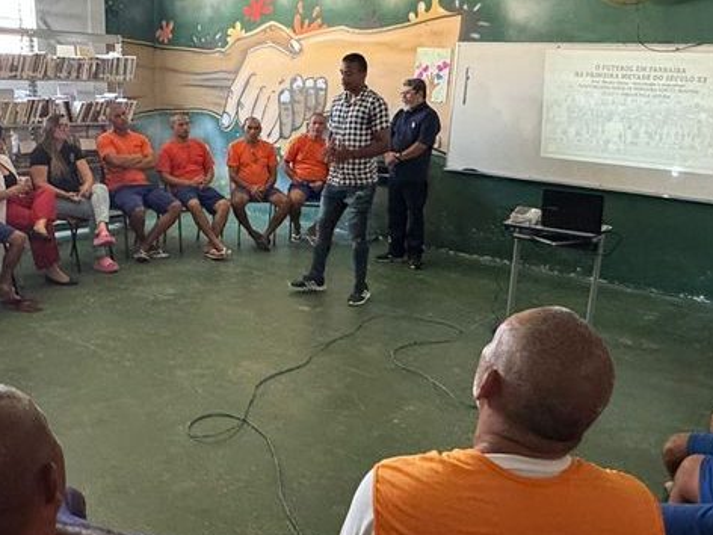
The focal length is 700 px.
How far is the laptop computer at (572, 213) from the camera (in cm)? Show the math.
Edge pixels: (540, 205), (604, 214)
True span ≈ 35.6 cm
Span in pixels = sqrt((604 - 540)^2 + (214 - 205)^2) = 65 px
Distance = focal length * true span / span in pixels = 700 * 35.6 / 65 = 383.4 cm
